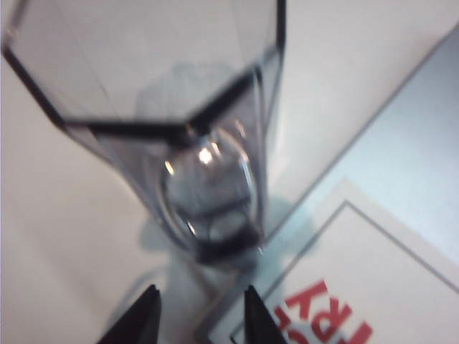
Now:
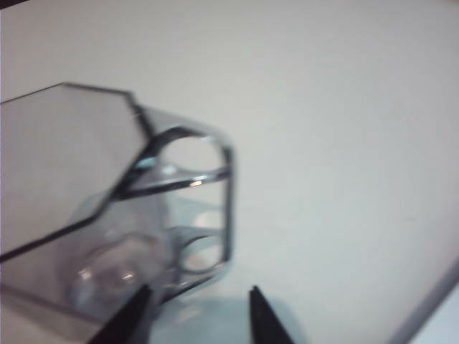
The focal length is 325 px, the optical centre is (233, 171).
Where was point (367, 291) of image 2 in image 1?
[305, 133]
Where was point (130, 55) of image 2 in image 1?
out of view
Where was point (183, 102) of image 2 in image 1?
out of view
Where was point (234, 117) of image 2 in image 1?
out of view
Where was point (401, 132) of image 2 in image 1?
out of view
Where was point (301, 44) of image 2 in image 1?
out of view
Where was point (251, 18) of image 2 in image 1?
out of view
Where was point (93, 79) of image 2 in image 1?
out of view
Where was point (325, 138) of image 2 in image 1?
out of view
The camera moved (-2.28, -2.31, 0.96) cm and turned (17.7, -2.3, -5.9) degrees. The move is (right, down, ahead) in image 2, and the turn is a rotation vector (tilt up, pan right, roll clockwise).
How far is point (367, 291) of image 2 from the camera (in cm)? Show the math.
In image 1: (305, 133)
Lens distortion: small
Corrected for the turn = (305, 133) rotated by (-17.7, 2.3, 5.9) degrees = (318, 243)
Shift in x = 318 - 367 = -49 px
Pixels from centre = 318 - 233 = 85 px
Depth = (focal length * move right - pixels from centre * move ahead) / shift = (325 * (-2.28) - 85 * 0.96) / (-49) = (-741 - 81.6) / (-49) = -822.6 / (-49) = 16.8 cm
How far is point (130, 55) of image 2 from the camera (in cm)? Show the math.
In image 1: out of view, so can't triangulate
Estimated depth: about 35.8 cm
